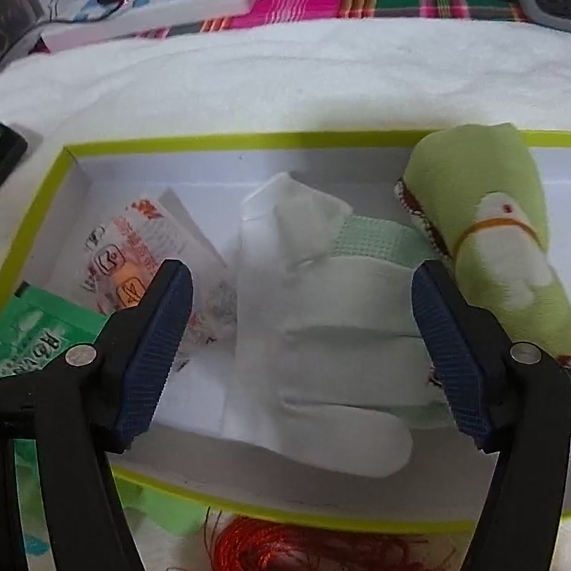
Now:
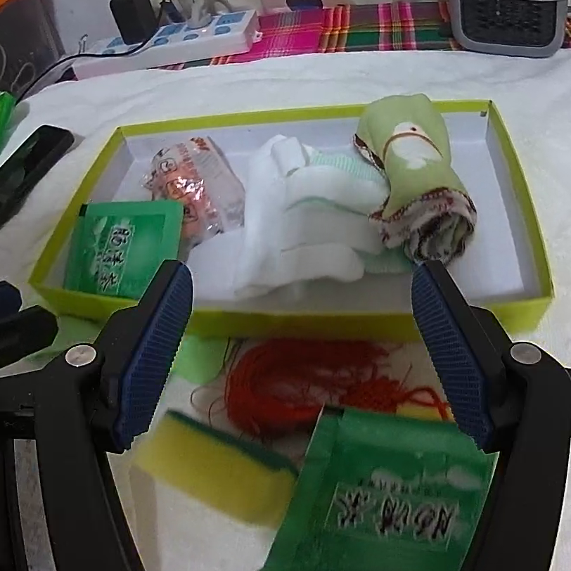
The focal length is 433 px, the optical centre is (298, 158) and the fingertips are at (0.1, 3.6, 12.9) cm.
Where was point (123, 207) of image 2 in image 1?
[58, 306]
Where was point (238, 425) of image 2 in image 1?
out of view
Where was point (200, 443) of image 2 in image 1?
out of view
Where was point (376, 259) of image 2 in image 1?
[425, 412]
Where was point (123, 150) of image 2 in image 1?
[75, 175]
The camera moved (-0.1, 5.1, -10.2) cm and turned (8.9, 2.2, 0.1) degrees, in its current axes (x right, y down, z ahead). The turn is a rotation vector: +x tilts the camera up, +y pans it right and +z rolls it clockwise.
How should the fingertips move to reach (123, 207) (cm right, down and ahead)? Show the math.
Match in image 1: (58, 306)
Lens distortion: large, but it mostly cancels out here
With the camera's turn undone = (58, 306) rotated by (-8.9, -2.2, -0.1) degrees = (18, 391)
Shift in y = 391 − 207 = 184 px
Pixels from centre = 391 − 158 = 233 px
Depth = (focal length × move down − pixels from centre × move ahead) / shift = (433 × 5.1 − 233 × (-10.2)) / 184 = (2208.3 − (-2376.6)) / 184 = 4584.9 / 184 = 24.9 cm
Right of the camera ≈ -10.8 cm
Down from the camera ≈ 3.0 cm
From the fingertips = (right, down, depth) − fingertips = (-10.8, 3.0, 24.9) − (0.1, 3.6, 12.9) = (-10.9, -0.6, 12.0) cm
Would the fingertips close on that exact spot? no
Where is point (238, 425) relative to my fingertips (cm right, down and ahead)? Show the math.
Match in image 1: out of view, so can't triangulate
Estimated depth ≈ 17.2 cm
Right of the camera ≈ -2.8 cm
Down from the camera ≈ 12.4 cm
From the fingertips = (right, down, depth) − fingertips = (-2.8, 12.4, 17.2) − (0.1, 3.6, 12.9) = (-2.9, 8.8, 4.3) cm
Would the fingertips close on that exact spot? no
